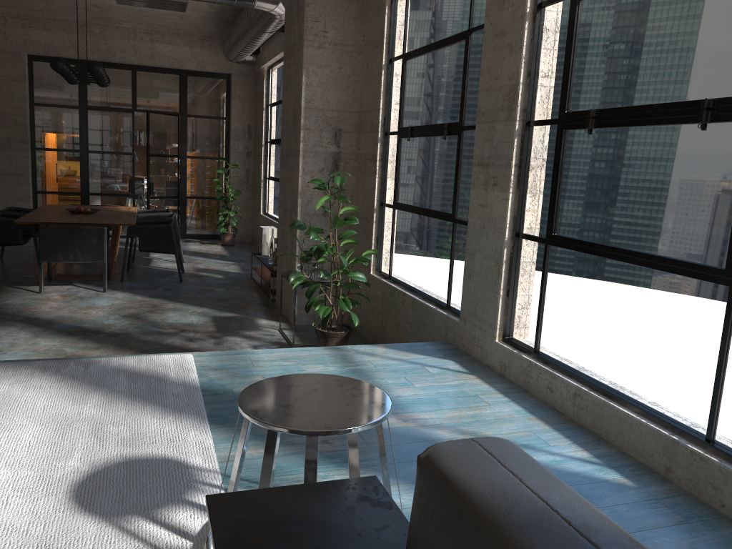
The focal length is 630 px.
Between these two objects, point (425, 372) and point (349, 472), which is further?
point (425, 372)

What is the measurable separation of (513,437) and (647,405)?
582 mm

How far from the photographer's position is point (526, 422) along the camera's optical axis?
3.01 metres

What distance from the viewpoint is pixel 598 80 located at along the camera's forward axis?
2999mm

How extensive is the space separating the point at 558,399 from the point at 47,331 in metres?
4.50

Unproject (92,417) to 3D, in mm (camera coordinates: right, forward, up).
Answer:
(-1201, 2784, -626)

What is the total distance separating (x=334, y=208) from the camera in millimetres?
6220

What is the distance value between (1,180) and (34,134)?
97cm

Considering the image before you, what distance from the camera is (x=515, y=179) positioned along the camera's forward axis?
3.61 meters

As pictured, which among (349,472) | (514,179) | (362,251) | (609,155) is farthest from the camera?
(362,251)

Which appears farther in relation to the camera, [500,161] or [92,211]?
[92,211]

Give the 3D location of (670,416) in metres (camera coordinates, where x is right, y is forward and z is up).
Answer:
(1.25, 2.60, -0.58)

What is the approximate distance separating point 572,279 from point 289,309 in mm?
3743

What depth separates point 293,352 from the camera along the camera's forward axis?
12.8ft

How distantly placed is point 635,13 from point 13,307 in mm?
6123

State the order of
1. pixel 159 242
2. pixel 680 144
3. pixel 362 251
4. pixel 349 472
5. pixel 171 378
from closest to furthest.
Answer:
1. pixel 349 472
2. pixel 680 144
3. pixel 171 378
4. pixel 362 251
5. pixel 159 242

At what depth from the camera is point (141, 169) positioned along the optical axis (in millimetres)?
17581

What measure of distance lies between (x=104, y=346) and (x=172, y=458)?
3178 mm

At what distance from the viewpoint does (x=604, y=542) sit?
84cm

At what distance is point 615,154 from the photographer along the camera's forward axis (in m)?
2.90

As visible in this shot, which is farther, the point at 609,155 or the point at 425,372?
the point at 425,372

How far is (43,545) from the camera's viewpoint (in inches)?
73.4

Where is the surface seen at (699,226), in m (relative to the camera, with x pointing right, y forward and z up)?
(1.29, 2.46, 0.18)
